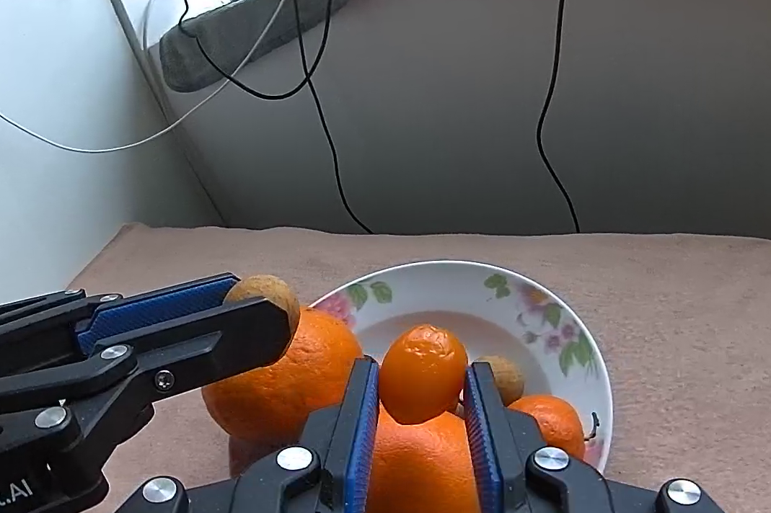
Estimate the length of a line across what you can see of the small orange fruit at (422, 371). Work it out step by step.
Physical size: about 2.8 cm
Edges: (405, 424), (437, 328)
Size in pixels = sqrt((437 - 405)^2 + (424 - 328)^2) = 101 px
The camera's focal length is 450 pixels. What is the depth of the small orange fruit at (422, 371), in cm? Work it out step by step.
Distance from the camera = focal length * physical size / size in pixels = 450 * 2.8 / 101 = 12.5 cm
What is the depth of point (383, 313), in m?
0.245
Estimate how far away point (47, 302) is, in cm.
11.6
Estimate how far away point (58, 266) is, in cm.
39.5
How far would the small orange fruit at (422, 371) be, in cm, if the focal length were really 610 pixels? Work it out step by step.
Distance from the camera = focal length * physical size / size in pixels = 610 * 2.8 / 101 = 16.9 cm
